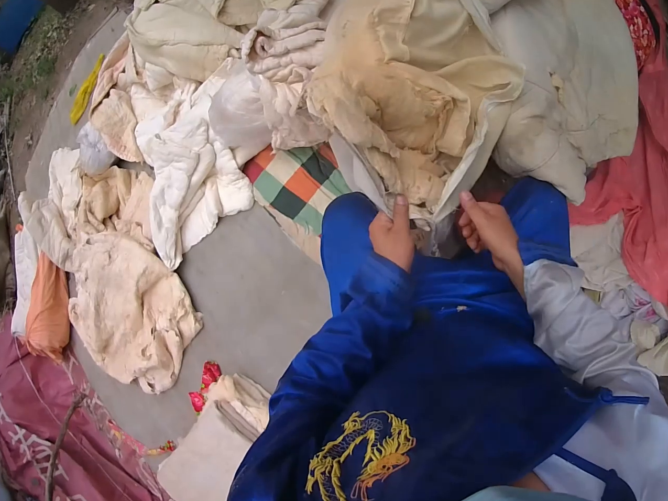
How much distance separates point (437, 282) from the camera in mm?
567

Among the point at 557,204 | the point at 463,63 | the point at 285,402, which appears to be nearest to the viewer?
the point at 285,402

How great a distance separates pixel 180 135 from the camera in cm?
110.8

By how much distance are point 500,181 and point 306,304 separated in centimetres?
79.7

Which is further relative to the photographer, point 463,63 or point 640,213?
point 640,213

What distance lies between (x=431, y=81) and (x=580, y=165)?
1.311 feet

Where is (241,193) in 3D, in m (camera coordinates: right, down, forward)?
(-0.366, -0.215, 1.215)

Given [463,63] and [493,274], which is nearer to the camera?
[463,63]

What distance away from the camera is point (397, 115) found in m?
0.458

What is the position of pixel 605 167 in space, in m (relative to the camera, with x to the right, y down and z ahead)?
(0.886, -0.256, 0.753)

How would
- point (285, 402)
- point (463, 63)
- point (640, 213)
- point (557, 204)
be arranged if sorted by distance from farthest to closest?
point (640, 213) → point (557, 204) → point (463, 63) → point (285, 402)

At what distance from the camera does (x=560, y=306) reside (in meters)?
0.367

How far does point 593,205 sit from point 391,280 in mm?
820

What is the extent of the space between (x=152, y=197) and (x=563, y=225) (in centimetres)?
142.9

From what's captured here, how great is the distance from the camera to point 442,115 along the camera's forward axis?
0.483 metres

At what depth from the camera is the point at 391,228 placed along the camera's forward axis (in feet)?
1.602

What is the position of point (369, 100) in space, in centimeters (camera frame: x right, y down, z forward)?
(4.7, -21.1, 41.9)

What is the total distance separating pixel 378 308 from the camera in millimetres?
470

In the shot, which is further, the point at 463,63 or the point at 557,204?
the point at 557,204

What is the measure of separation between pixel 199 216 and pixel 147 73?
0.754 metres

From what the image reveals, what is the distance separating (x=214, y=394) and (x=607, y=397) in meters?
1.332

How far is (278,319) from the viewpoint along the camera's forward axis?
1.229 metres

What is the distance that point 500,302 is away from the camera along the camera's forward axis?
539mm
